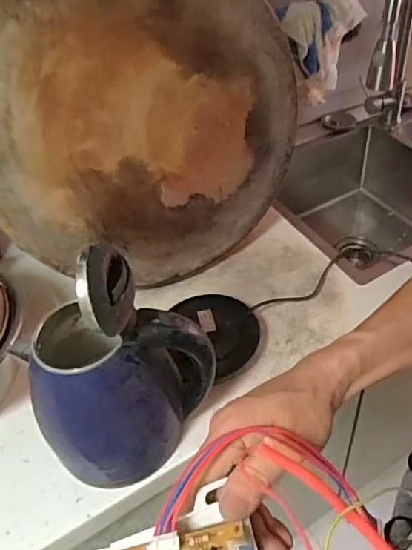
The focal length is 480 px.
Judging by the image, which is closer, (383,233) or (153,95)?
(153,95)

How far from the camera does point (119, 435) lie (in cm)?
53.3

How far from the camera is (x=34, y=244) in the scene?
26.63 inches

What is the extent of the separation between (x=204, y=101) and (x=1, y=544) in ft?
1.998

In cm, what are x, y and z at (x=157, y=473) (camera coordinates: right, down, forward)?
(-5.7, 24.0, 60.3)

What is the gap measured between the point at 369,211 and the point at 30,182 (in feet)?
2.888

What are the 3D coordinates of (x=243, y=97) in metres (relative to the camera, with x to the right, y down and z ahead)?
(0.058, -0.271, 0.718)

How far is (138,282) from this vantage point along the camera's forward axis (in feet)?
2.562

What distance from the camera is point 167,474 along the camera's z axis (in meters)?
0.611

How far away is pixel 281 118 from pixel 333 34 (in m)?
0.229

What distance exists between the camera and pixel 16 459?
0.640 metres

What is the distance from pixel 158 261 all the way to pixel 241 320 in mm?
169

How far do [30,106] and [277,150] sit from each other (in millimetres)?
385

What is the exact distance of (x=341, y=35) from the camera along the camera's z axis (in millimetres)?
867

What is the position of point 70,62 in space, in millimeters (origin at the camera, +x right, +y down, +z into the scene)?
(-162, -258, 590)

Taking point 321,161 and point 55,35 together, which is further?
point 321,161

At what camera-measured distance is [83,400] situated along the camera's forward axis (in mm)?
495

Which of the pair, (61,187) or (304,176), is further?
(304,176)

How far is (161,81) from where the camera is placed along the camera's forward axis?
0.650 m

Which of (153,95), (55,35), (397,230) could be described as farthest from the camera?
(397,230)

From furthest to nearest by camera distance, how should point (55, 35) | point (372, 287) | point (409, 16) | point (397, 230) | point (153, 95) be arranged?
point (397, 230) > point (409, 16) > point (372, 287) > point (153, 95) > point (55, 35)

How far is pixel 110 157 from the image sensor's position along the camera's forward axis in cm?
66.6

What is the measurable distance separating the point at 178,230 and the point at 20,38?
1.101ft
